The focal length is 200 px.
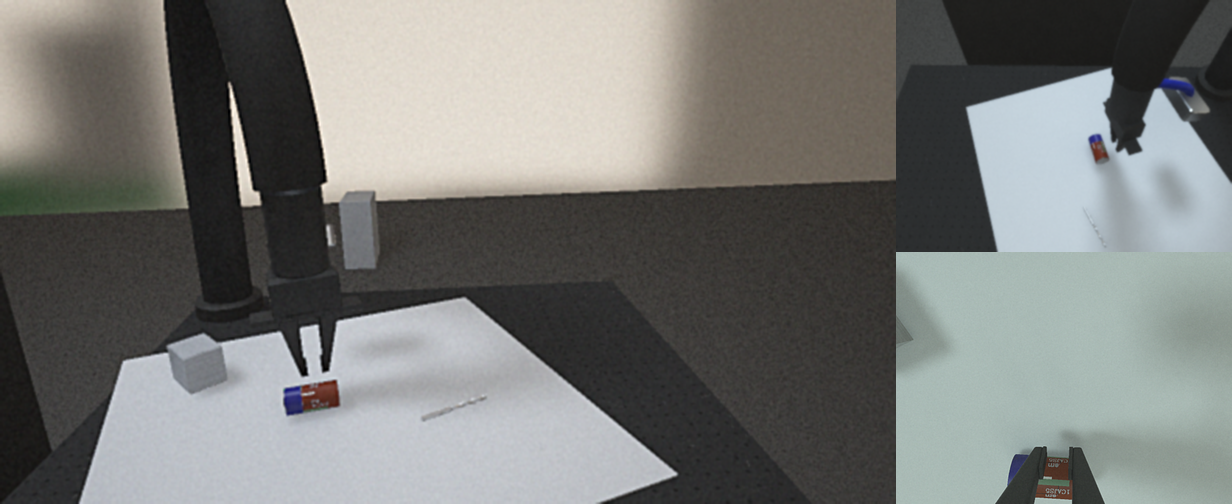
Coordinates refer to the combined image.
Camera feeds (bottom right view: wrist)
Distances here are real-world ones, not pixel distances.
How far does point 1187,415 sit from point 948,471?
18.0 centimetres

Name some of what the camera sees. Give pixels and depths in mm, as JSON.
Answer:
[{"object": "battery", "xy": [1052, 477], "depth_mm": 130}]

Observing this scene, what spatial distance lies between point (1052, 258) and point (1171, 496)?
7.56 inches

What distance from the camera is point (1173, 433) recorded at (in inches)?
5.56

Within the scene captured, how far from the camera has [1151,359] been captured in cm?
12.3

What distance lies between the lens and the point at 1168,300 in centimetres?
11.1

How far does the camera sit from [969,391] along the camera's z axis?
0.136 meters

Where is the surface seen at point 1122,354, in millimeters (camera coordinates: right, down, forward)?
(36, -14, 123)

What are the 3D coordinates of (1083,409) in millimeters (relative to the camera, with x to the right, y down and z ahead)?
(13, 21, 137)

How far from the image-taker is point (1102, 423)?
14.1 centimetres

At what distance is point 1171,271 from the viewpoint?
10.6 centimetres

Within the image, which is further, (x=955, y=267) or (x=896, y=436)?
(x=896, y=436)

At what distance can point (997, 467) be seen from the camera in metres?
0.158

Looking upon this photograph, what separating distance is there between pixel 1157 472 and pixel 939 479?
16.9cm

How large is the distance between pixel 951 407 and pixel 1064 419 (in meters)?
0.077

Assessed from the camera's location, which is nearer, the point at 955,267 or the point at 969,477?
the point at 955,267

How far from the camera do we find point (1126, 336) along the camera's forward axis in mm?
119
